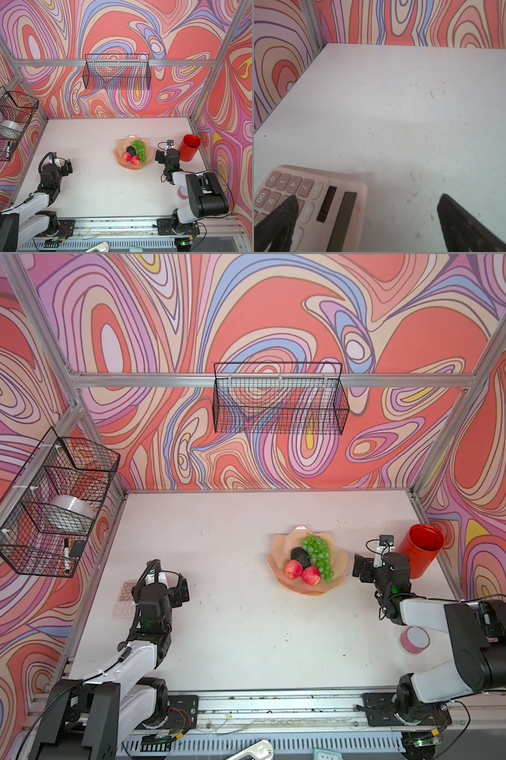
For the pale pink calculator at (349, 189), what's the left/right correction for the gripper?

Left by 17 millimetres

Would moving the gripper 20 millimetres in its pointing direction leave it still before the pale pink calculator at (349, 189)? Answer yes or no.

Yes

